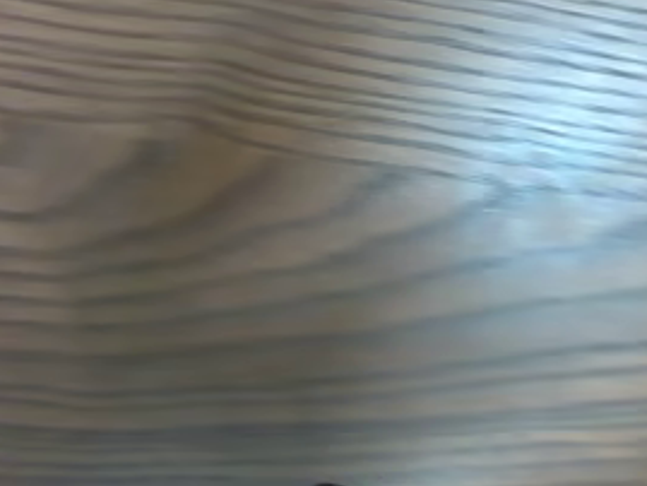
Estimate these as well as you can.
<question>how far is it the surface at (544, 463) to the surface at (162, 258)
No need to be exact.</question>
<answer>~12 cm</answer>
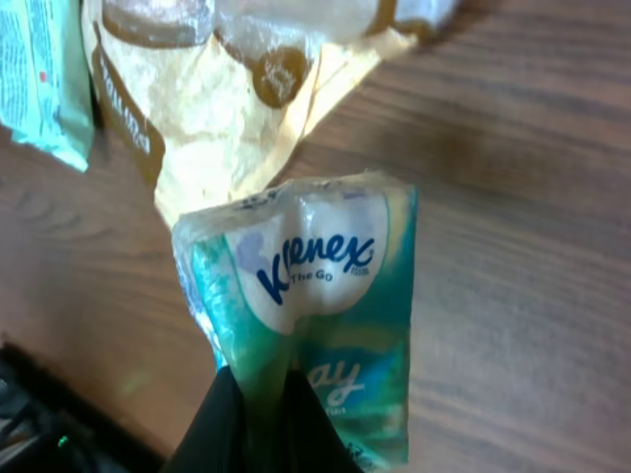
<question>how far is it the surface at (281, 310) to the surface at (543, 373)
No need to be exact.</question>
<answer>~14 cm</answer>
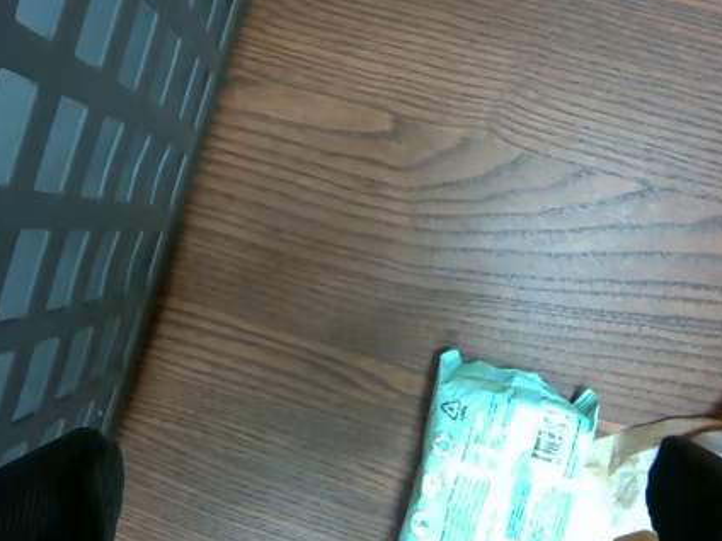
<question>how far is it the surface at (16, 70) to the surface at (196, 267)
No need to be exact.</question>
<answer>~16 cm</answer>
